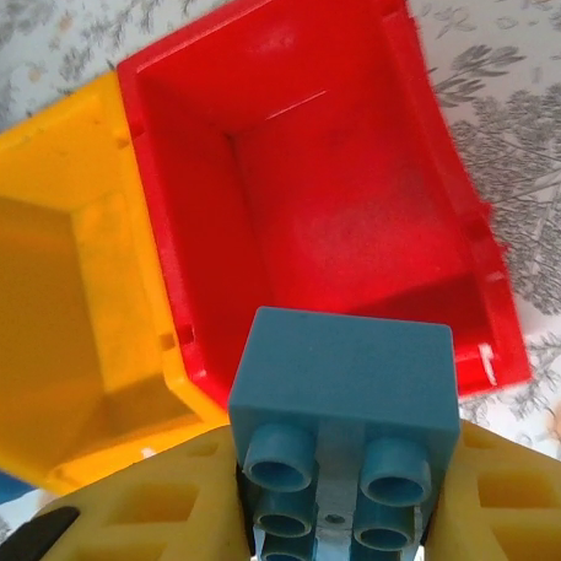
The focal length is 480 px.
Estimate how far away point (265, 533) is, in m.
0.09
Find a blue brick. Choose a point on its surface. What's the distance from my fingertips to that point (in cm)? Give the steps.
Where the fingertips would meet: at (334, 448), depth ≈ 9.3 cm
Blue brick: at (345, 410), depth ≈ 6.4 cm
Forward = object depth - fingertip depth = 6.4 - 9.3 = -2.9 cm
Right of the fingertips ≈ 0.1 cm
Down from the fingertips ≈ -1.6 cm
Straight-line distance = √(forward² + right² + down²) = √((-2.9)² + 0.1² + (-1.6)²) = 3.3 cm
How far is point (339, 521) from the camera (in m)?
0.08
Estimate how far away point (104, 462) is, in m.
0.23
